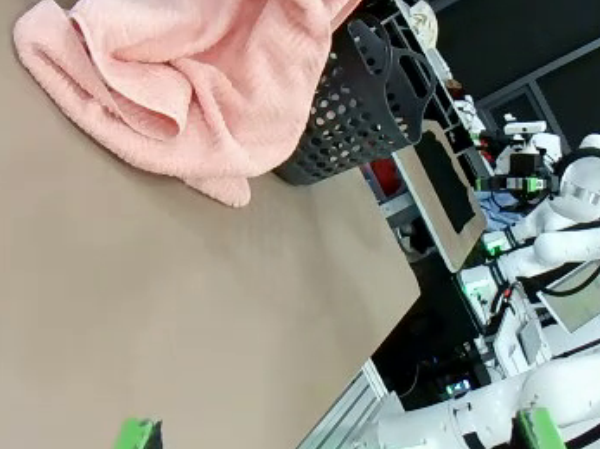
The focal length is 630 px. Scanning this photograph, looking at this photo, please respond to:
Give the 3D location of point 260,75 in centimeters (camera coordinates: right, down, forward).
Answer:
(-4.3, -15.8, 65.1)

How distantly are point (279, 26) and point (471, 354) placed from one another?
1662 mm

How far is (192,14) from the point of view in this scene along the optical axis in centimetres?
61.2

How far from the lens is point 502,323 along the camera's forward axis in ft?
7.436

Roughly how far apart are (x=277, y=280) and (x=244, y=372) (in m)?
0.170

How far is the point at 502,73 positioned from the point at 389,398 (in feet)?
13.218

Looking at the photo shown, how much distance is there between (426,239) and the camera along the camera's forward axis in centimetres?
232.0

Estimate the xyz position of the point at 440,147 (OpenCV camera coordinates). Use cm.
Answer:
(62.5, -34.9, 275.7)

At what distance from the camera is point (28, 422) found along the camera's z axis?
391 mm

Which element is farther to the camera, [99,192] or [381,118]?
[381,118]

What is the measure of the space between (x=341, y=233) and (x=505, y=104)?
13.593 ft

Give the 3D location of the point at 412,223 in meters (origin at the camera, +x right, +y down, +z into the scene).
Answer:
(0.426, -0.005, 2.359)

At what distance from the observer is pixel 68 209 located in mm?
523

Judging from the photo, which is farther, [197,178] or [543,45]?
[543,45]

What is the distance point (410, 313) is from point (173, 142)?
1643 mm

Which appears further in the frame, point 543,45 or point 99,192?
point 543,45

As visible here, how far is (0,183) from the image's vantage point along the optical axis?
18.34 inches

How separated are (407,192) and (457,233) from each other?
322 millimetres

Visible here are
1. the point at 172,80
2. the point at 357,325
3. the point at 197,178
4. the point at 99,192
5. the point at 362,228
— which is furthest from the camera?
the point at 362,228

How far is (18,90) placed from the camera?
52.7cm

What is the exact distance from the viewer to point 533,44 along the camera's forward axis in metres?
4.538

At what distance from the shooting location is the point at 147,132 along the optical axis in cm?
61.7

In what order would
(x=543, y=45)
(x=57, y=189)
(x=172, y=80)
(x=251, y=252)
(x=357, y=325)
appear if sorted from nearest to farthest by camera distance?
(x=57, y=189)
(x=172, y=80)
(x=251, y=252)
(x=357, y=325)
(x=543, y=45)
